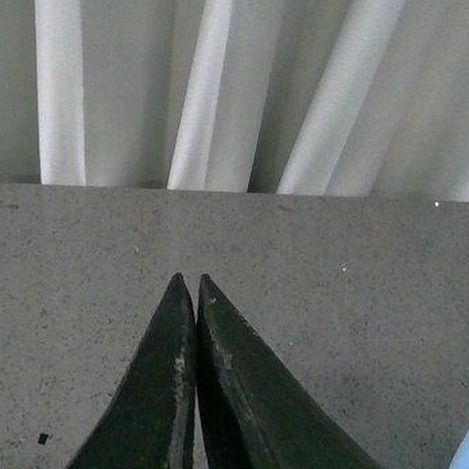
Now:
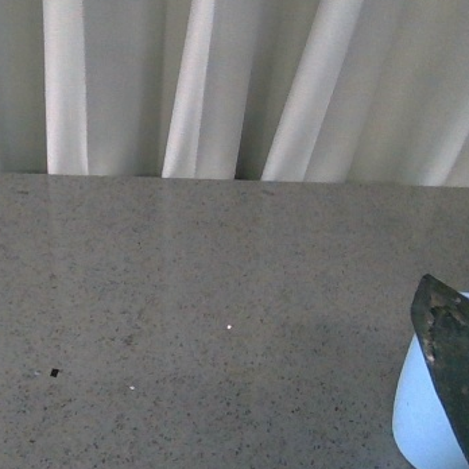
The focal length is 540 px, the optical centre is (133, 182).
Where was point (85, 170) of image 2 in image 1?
[82, 180]
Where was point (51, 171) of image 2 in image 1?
[45, 181]
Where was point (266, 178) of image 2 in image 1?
[283, 191]
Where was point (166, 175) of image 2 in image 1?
[172, 187]
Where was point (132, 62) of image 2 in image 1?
[136, 62]
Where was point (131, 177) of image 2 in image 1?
[133, 188]
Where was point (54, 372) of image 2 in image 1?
[42, 438]
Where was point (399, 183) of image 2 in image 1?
[430, 198]
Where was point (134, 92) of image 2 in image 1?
[137, 95]
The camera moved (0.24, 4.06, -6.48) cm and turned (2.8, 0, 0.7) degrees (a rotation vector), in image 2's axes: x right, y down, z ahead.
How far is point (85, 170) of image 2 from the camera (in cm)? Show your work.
Same point in image 1: (82, 180)
Lens distortion: small
Corrected for the turn = (82, 180) rotated by (-2.8, 0, -0.7) degrees = (82, 207)
Shift in y = 207 - 170 = 37 px
Pixels from centre = 207 - 182 = 25 px
Depth = (focal length * move down - pixels from centre * move ahead) / shift = (540 * 4.06 - 25 * (-6.48)) / 37 = (2192.4 - (-162)) / 37 = 2354.4 / 37 = 63.6 cm
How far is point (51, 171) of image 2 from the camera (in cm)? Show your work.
Same point in image 1: (45, 181)
Lens distortion: small
Corrected for the turn = (45, 181) rotated by (-2.8, 0, -0.7) degrees = (45, 208)
Shift in y = 208 - 171 = 37 px
Pixels from centre = 208 - 182 = 26 px
Depth = (focal length * move down - pixels from centre * move ahead) / shift = (540 * 4.06 - 26 * (-6.48)) / 37 = (2192.4 - (-168.48)) / 37 = 2360.88 / 37 = 63.8 cm
